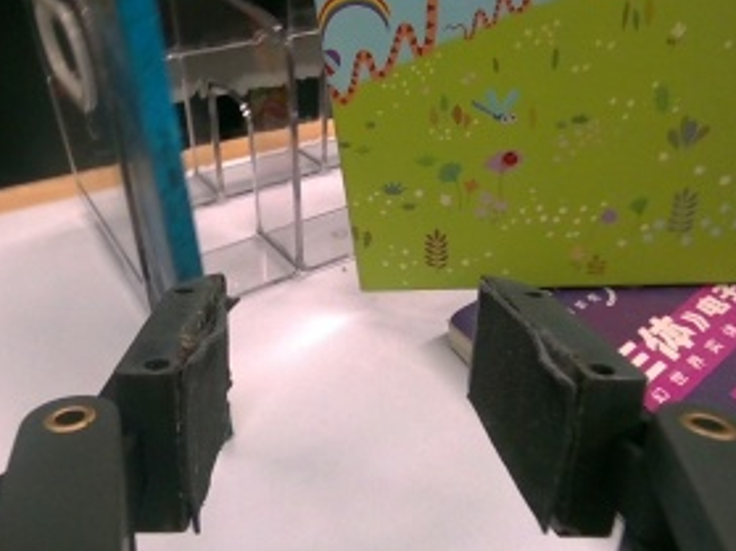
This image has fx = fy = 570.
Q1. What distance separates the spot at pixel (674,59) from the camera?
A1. Maybe 25.7 cm.

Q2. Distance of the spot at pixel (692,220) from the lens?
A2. It's roughly 28.9 cm from the lens.

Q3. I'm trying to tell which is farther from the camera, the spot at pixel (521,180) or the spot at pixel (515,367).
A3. The more distant is the spot at pixel (521,180).

